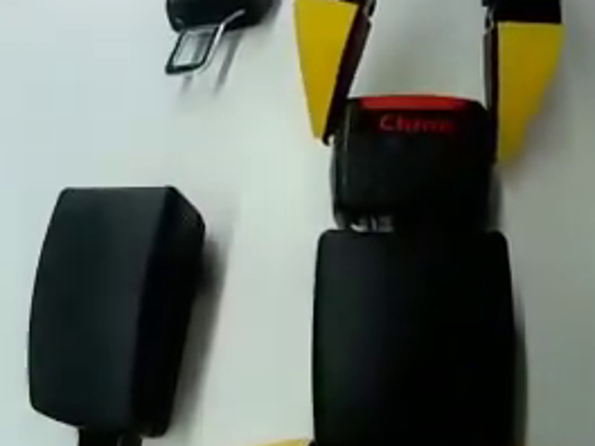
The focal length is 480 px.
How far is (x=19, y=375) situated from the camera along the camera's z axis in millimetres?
158

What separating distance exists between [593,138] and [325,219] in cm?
11.0

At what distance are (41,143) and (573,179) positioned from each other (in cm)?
23.7

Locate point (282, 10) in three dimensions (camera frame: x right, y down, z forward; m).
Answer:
(-0.011, -0.105, 0.222)

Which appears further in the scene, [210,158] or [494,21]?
[210,158]

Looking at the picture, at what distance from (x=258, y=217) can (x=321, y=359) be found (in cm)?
7.1

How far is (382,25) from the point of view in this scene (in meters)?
0.204

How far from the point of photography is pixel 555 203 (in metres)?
0.149

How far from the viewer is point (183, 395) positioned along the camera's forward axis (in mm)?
144

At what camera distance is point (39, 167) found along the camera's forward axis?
203 mm

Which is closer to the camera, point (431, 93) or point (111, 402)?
point (111, 402)

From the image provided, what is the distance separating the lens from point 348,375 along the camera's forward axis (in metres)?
0.105

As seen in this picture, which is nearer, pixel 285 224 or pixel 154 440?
pixel 154 440

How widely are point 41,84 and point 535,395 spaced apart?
0.275 m

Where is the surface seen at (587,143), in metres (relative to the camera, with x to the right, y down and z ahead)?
(0.110, -0.031, 0.158)

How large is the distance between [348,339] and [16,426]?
13.8 centimetres

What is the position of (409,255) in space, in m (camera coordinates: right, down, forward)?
(0.027, 0.008, 0.114)

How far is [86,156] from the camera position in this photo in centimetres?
20.0

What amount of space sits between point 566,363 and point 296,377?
0.274 feet

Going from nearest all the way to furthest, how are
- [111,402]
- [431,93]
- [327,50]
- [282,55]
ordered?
[111,402], [327,50], [431,93], [282,55]

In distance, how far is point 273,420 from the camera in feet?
0.445

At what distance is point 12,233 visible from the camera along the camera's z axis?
0.189 meters

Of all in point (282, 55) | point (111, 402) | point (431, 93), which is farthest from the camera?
point (282, 55)
